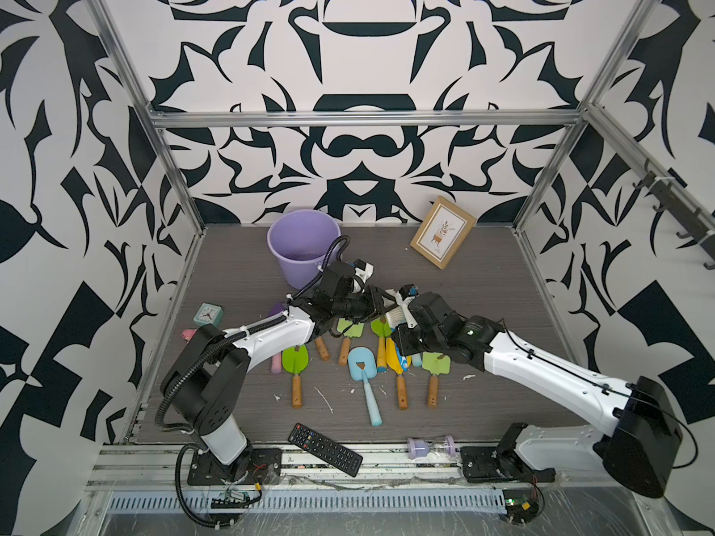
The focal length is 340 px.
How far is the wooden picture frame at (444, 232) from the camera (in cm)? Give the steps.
Endpoints: (427, 257), (460, 207)
Real size ≈ 18.8 cm
Size in pixels = √((460 − 427)² + (257 − 207)²) = 60 px
Distance from the camera = focal length × real size / size in pixels = 340 × 18.8 / 60 = 106.5 cm
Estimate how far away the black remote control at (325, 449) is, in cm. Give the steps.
Endpoints: (291, 431), (359, 467)
Real size ≈ 17.5 cm
Size in pixels = √((359 − 291)² + (467 − 431)²) = 77 px
Distance from the camera = focal length × real size / size in pixels = 340 × 17.5 / 77 = 77.3 cm
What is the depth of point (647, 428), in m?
0.407
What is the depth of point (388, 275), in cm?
109.5
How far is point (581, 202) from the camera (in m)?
0.959
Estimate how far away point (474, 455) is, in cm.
76.8
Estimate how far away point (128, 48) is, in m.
0.818
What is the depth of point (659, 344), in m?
0.727
